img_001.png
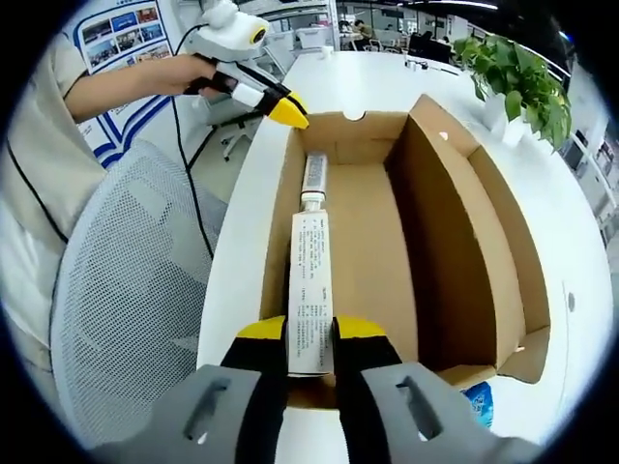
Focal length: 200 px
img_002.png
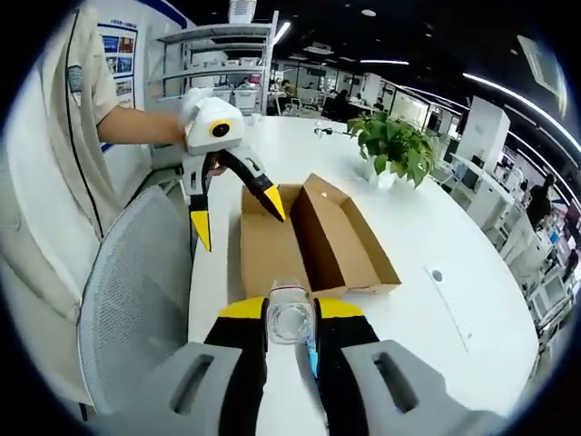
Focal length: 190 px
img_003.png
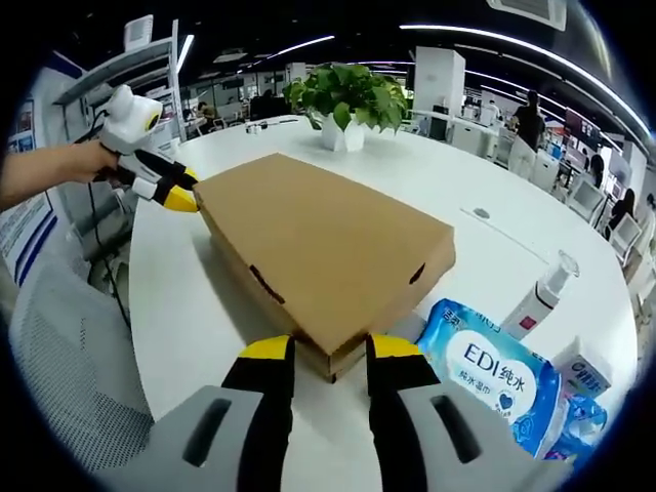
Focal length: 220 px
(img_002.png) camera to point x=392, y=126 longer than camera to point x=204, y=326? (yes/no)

Yes.

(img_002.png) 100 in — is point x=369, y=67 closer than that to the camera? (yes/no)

No.

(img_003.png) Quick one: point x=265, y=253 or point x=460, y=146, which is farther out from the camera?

Point x=460, y=146.

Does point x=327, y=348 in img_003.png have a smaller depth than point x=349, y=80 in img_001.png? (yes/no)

Yes.

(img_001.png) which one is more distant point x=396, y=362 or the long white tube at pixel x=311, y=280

The long white tube at pixel x=311, y=280.

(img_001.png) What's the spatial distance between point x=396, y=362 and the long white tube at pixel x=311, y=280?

2.9 in.

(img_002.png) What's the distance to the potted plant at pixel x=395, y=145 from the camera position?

22.3 in.

